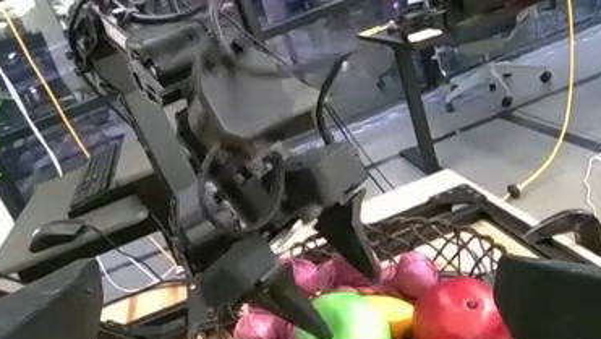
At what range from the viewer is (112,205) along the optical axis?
110.4cm

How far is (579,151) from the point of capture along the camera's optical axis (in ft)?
8.590

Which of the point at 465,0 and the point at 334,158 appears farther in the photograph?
the point at 465,0

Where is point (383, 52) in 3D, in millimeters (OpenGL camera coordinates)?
(559, 801, -3713)

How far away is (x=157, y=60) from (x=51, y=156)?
338.1 centimetres

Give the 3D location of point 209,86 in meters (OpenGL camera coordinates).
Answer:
(-0.066, 0.059, -0.375)

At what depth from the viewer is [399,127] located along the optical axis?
363.9 centimetres

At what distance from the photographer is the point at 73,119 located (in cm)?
341.9

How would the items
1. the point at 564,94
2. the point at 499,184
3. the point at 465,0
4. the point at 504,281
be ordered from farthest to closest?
the point at 564,94 > the point at 499,184 > the point at 465,0 > the point at 504,281

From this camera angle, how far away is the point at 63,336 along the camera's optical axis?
0.083 m

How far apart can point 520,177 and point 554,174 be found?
141 millimetres

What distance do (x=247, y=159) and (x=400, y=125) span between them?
11.050 ft

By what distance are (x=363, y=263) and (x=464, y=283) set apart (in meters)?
0.090

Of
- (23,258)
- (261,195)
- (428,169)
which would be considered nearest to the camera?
(261,195)

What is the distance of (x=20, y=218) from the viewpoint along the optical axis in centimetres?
121.1

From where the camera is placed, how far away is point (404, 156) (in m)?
3.183

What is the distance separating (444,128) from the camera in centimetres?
335.9

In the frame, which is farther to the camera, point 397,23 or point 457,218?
point 397,23

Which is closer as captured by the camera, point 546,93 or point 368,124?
point 546,93

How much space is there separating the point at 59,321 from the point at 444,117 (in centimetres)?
358.5

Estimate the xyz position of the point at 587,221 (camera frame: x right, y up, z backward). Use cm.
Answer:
(32.2, -5.9, -61.9)

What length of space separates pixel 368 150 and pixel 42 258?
8.842ft

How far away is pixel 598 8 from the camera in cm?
397.0
